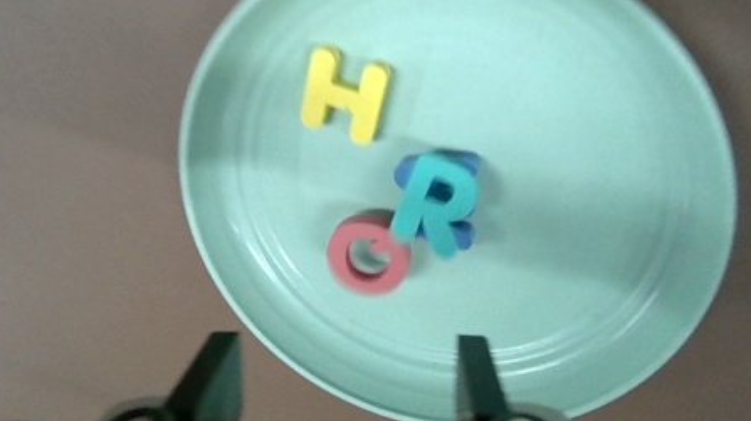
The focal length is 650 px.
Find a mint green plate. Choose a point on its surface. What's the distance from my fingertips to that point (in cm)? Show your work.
Where the fingertips would meet: pixel (347, 387), depth ≈ 16.4 cm
Mint green plate: pixel (530, 66), depth ≈ 22.7 cm
Forward = object depth - fingertip depth = 22.7 - 16.4 = 6.3 cm
Right of the fingertips ≈ 6.0 cm
Down from the fingertips ≈ -8.9 cm
Straight-line distance = √(forward² + right² + down²) = √(6.3² + 6.0² + (-8.9)²) = 12.4 cm
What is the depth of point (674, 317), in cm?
23.0
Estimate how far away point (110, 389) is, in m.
0.353
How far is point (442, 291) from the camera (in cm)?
27.1
